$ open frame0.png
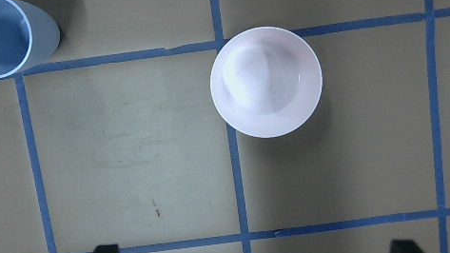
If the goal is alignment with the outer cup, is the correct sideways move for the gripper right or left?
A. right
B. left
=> B.
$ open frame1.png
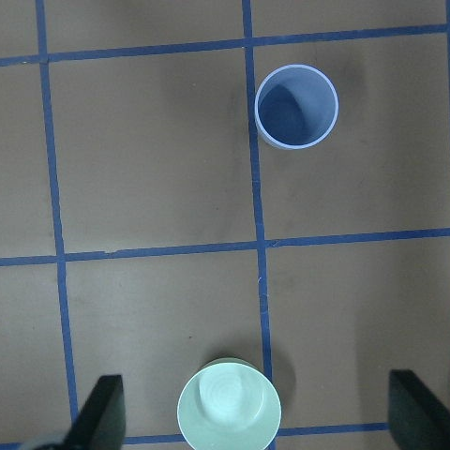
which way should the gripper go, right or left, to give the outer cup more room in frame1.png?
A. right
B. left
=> B.
